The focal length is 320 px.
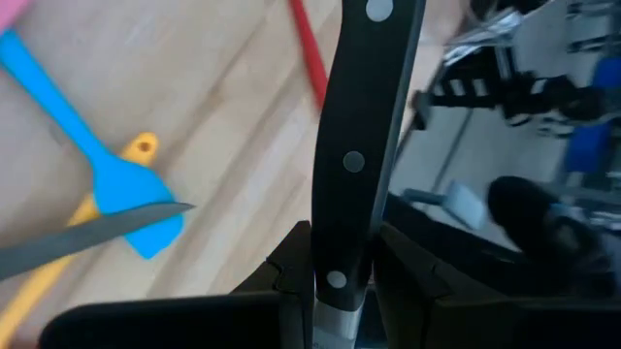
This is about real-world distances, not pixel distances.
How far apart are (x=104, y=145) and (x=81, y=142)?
0.068 ft

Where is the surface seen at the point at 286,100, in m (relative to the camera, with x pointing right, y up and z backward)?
(-0.023, 0.069, -0.279)

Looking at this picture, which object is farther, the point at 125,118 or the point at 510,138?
the point at 510,138

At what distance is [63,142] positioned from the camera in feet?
0.59

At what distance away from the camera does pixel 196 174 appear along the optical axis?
0.776ft

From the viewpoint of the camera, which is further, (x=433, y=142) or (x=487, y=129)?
(x=487, y=129)

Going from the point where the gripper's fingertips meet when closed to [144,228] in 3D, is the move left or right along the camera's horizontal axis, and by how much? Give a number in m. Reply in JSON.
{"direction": "left", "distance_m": 0.118}

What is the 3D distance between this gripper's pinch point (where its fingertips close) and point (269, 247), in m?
0.20

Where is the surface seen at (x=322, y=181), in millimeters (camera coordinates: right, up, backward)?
(2, -1, -81)

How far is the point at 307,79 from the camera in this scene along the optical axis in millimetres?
289

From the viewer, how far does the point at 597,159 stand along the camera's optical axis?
2.81 metres

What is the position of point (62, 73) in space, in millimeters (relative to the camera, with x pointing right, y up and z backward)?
(-140, 59, -174)

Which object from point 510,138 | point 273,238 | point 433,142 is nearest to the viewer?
point 273,238

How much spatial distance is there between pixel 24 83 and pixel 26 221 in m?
0.08

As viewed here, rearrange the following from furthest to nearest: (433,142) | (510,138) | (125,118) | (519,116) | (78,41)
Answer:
(510,138) > (433,142) > (519,116) > (125,118) > (78,41)

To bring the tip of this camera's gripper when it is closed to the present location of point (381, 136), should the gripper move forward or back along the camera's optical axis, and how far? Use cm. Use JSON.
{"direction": "back", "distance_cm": 3.5}

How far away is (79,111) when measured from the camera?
182 mm

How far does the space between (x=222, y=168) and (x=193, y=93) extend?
60 millimetres

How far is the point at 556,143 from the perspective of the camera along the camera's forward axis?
10.725ft

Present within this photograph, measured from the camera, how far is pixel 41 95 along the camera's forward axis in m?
0.16

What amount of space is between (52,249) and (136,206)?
46 millimetres

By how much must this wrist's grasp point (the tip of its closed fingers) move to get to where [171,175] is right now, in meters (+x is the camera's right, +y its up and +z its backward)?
(-0.111, 0.020, -0.114)

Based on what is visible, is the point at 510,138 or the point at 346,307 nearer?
the point at 346,307

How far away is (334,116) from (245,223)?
0.705ft

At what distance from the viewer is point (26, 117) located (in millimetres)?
167

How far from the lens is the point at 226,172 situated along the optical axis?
25.3 centimetres

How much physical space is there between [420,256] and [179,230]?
18.3cm
